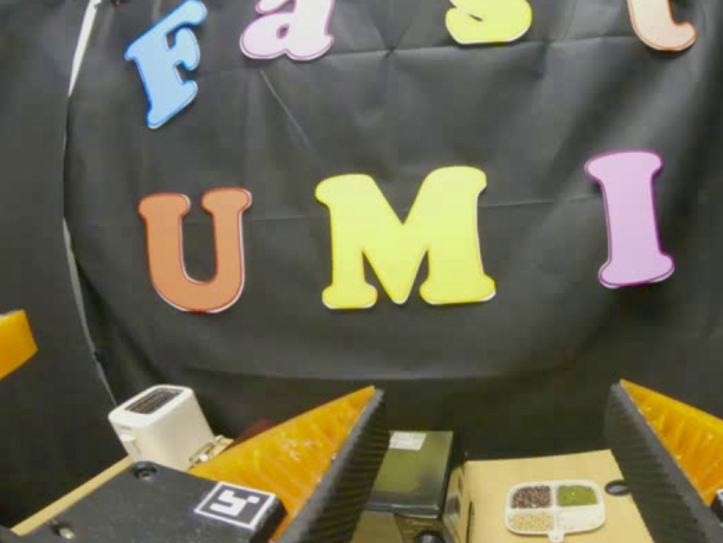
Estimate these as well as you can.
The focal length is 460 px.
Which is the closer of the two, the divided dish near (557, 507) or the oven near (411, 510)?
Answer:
the oven
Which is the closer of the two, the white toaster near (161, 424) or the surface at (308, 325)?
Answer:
the white toaster near (161, 424)
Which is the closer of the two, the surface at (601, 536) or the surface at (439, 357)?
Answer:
the surface at (601, 536)
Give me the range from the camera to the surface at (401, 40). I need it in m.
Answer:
0.87 m
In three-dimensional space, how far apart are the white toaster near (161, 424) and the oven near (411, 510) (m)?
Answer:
0.55 m
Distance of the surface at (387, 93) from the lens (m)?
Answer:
0.89 m
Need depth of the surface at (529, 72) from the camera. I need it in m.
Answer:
0.81 m
